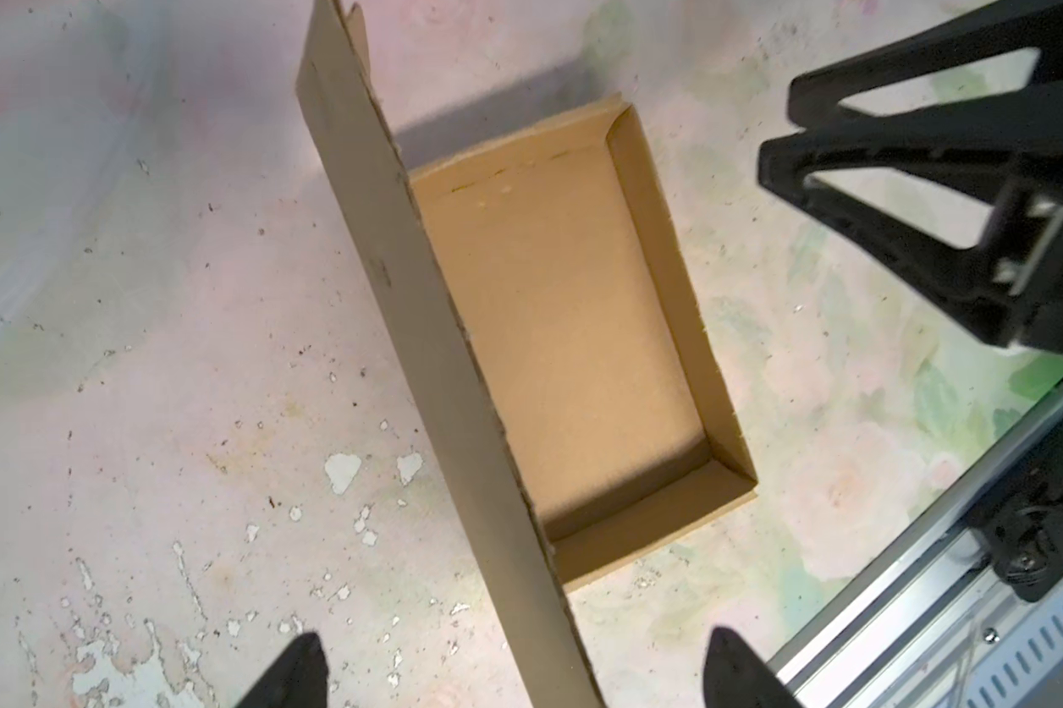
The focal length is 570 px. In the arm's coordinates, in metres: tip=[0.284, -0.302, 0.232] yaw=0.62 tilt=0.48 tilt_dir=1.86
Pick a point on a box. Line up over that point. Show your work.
Box: at (518, 246)
Where the gripper would land: (437, 420)
Error right in the image ≈ 0.044 m
Error up in the image ≈ 0.089 m
Image right, in the arm's axes = (cos(yaw), sin(yaw)) = (cos(0.62), sin(0.62)) = (0.814, 0.581)
Image up, in the arm's axes = (-sin(yaw), cos(yaw)) = (-0.581, 0.814)
Move = error right × image right + error up × image up = 0.044 × (0.814, 0.581) + 0.089 × (-0.581, 0.814) = (-0.016, 0.098) m
Goal = tip + move = (0.284, -0.302) + (-0.016, 0.098) = (0.268, -0.204) m
Length of the move = √((-0.016)² + 0.098²) = 0.099 m
Lined up to begin with (within 0.02 m)? 0.099 ≥ 0.02, so no
